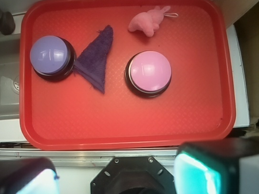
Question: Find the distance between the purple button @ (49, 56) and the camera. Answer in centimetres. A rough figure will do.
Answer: 28 cm.

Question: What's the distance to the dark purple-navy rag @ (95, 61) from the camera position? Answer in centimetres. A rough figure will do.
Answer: 29 cm.

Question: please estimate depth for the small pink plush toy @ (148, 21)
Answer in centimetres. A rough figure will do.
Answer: 27 cm.

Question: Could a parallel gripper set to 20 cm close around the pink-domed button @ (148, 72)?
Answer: Yes.

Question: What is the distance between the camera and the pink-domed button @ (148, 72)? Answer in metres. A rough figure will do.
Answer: 0.27 m.

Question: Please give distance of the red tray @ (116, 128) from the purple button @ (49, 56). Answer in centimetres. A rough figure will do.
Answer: 18 cm.

